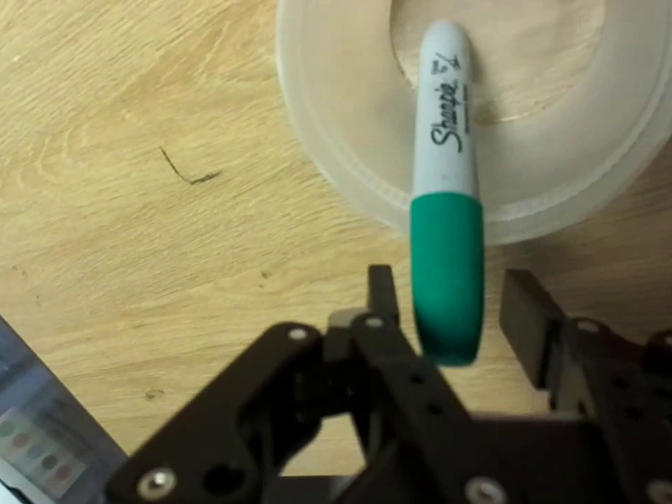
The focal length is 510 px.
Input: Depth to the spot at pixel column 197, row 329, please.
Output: The spot at pixel column 197, row 329 sits 39.4 cm from the camera.
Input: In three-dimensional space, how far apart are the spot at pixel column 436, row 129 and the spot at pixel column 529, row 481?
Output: In the real scene, the spot at pixel column 436, row 129 and the spot at pixel column 529, row 481 are separated by 12.1 cm, point to point.
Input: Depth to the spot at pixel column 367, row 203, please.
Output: The camera is separated from the spot at pixel column 367, row 203 by 19.0 cm.
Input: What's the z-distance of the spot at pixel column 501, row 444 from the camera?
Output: The camera sees the spot at pixel column 501, row 444 at a depth of 8.9 cm.
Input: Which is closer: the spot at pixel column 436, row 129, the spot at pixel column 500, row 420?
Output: Of the spot at pixel column 436, row 129 and the spot at pixel column 500, row 420, the lower depth value goes to the spot at pixel column 500, row 420.
